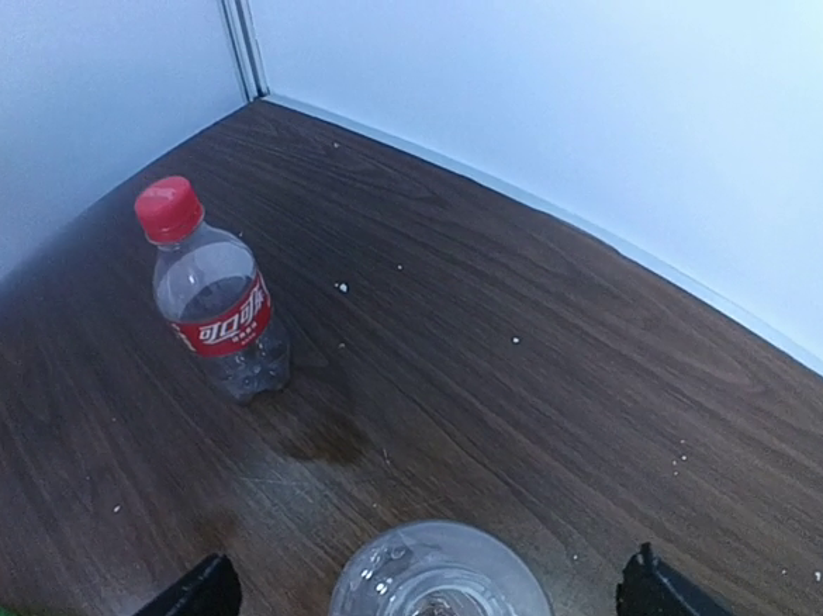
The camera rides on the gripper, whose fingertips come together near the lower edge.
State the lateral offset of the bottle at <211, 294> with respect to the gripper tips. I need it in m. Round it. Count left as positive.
0.11
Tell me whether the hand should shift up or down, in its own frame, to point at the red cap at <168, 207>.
up
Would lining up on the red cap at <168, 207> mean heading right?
Nope.
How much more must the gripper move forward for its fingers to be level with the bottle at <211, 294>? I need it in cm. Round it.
15
